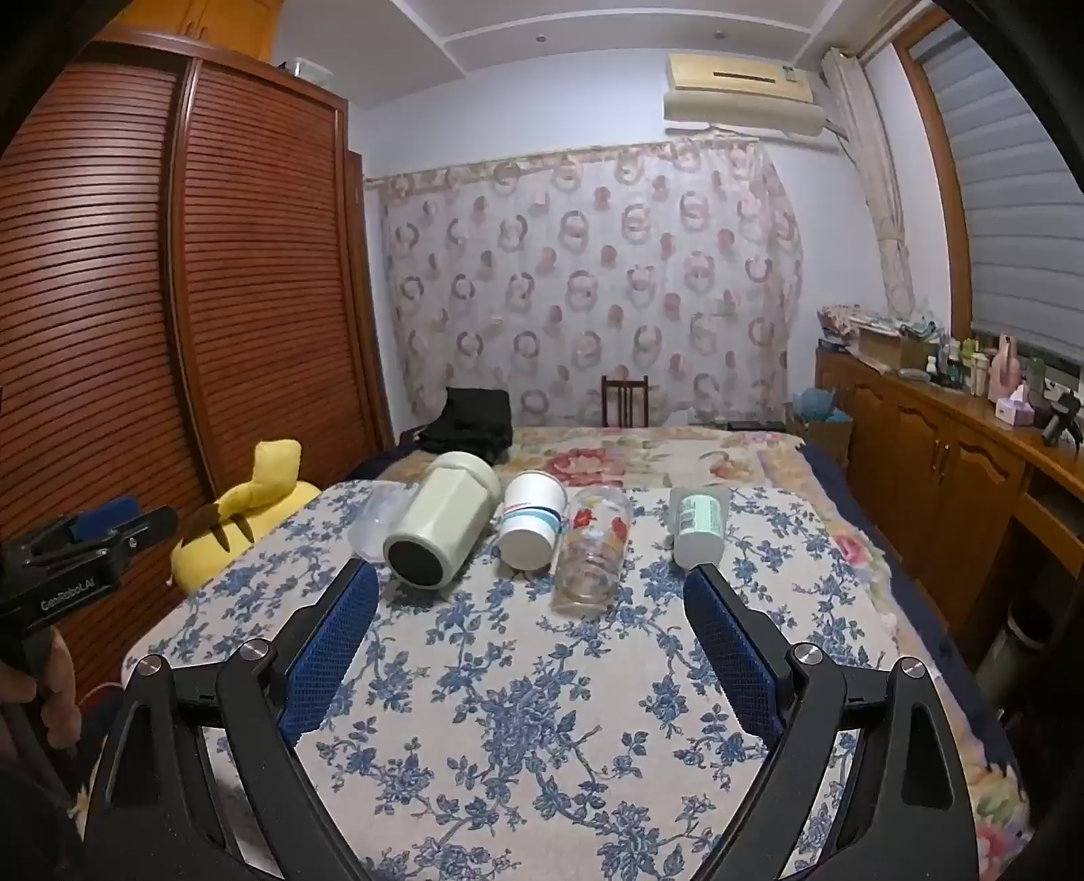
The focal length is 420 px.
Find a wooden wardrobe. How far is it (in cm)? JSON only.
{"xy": [186, 307], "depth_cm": 66.7}
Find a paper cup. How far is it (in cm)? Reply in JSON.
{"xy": [536, 500], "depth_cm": 39.6}
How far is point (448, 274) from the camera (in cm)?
213.5
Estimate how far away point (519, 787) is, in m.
0.180
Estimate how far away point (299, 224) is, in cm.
100.2
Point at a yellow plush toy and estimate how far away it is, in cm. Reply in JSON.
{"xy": [220, 530], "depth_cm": 62.6}
